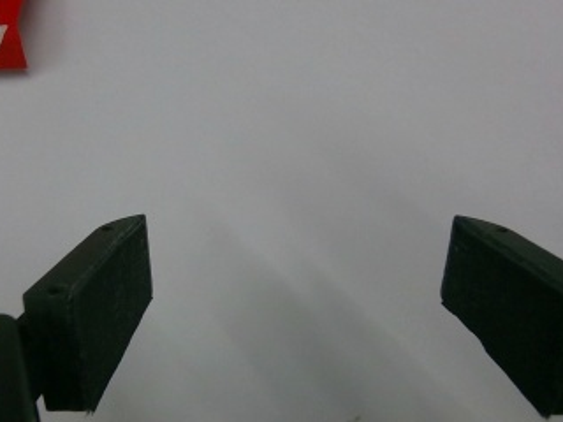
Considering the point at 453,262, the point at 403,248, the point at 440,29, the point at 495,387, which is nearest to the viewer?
the point at 453,262

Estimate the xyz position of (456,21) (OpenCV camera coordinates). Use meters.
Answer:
(0.109, -0.118, 0.241)

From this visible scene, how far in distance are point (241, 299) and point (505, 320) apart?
8.2 centimetres

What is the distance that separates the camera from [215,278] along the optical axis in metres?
0.138

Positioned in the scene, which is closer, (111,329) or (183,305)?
(111,329)

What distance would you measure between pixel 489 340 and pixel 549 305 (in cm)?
1.8

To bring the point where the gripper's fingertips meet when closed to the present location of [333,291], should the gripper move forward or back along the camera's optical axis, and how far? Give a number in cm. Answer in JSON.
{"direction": "forward", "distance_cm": 2.8}

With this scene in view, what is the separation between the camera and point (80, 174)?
0.499 feet

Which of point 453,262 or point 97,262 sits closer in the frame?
point 97,262

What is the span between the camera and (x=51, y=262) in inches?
5.22

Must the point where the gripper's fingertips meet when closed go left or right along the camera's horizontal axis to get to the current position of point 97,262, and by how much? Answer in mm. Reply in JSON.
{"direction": "left", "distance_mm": 38}

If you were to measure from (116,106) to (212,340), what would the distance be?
4.56 inches

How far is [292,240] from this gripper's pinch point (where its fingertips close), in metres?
0.037

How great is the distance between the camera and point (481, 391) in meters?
0.130

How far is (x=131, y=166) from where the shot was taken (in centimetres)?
15.8

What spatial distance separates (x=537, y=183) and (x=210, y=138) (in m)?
0.151

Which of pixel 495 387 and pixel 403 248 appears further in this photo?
pixel 403 248

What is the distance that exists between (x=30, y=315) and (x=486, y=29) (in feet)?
0.915

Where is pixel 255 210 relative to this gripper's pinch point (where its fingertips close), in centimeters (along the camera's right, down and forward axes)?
(-1.4, -0.7, 4.2)

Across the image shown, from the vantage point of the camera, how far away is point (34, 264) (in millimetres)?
131

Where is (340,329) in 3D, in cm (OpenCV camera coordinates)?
(2.0, 4.1, 13.4)

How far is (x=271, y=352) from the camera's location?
0.127 metres

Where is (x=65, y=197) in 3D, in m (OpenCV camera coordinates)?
(-0.085, -0.005, 0.146)

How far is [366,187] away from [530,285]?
0.318 ft

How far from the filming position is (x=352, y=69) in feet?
0.676

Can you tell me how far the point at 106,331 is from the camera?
0.238ft

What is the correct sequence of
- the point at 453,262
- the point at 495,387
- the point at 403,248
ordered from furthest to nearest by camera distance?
the point at 403,248, the point at 495,387, the point at 453,262
